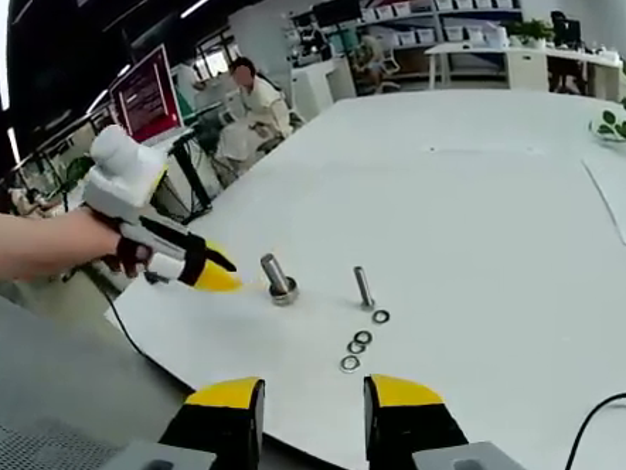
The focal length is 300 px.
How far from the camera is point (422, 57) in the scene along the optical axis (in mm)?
4510

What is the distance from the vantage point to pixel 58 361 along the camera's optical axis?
392 millimetres

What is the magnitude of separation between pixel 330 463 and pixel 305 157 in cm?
68.2

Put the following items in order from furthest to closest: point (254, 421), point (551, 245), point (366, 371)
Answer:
1. point (551, 245)
2. point (366, 371)
3. point (254, 421)

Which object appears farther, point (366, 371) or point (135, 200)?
point (366, 371)

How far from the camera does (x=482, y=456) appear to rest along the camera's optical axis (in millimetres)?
50

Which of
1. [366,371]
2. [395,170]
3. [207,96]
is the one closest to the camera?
[366,371]

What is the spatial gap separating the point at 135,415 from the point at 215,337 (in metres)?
0.158

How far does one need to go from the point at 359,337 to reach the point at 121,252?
25.0 centimetres

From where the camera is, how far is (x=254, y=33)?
4611 millimetres

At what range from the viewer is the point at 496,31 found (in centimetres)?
219.6

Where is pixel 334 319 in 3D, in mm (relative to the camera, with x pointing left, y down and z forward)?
(-25, 94, 326)

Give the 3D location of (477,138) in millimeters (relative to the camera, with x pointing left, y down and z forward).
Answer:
(-375, -223, 582)

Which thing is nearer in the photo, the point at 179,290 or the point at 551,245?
the point at 551,245

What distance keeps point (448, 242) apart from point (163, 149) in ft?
2.094

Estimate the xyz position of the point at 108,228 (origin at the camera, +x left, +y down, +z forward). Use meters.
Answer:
(0.188, -0.008, 0.229)

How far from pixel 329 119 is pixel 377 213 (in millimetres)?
660

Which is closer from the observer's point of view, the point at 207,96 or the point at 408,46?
the point at 207,96

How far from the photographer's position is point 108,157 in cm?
20.4

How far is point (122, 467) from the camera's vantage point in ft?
0.142

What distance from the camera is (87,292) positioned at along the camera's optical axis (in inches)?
85.79

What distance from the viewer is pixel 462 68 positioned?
167.10 inches

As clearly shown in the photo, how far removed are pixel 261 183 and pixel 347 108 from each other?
22.72 inches
